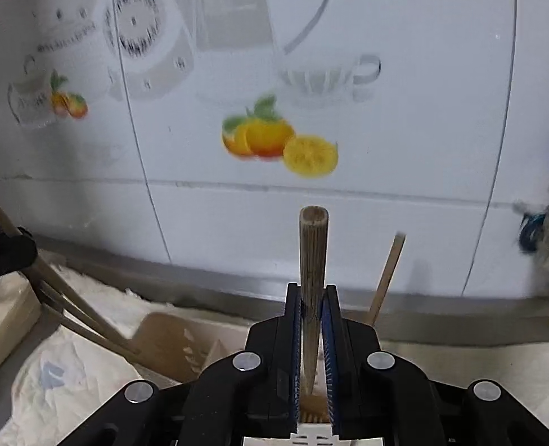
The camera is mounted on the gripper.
The spot at pixel (x=421, y=34) and the spot at pixel (x=491, y=375): which of them is farther from the lens? The spot at pixel (x=491, y=375) is deeper.
The spot at pixel (x=23, y=193) and the spot at pixel (x=544, y=306): which of them is farther from the lens? The spot at pixel (x=23, y=193) is deeper.
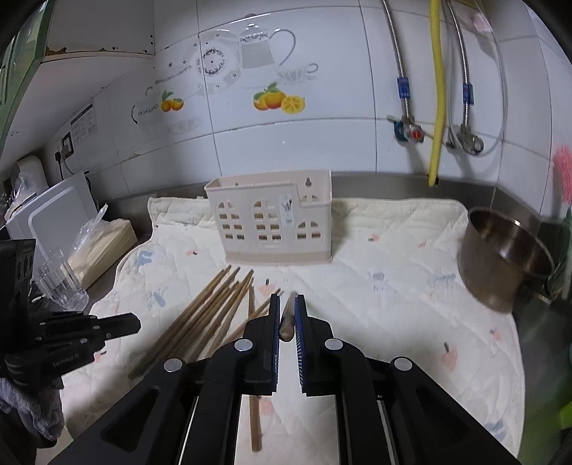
The spot at pixel (x=157, y=161) and the spot at pixel (x=347, y=372): which of them is farther from the lens? The spot at pixel (x=157, y=161) is deeper.
The spot at pixel (x=261, y=150) and the spot at pixel (x=102, y=202): which of them is farther from the lens? The spot at pixel (x=102, y=202) is deeper.
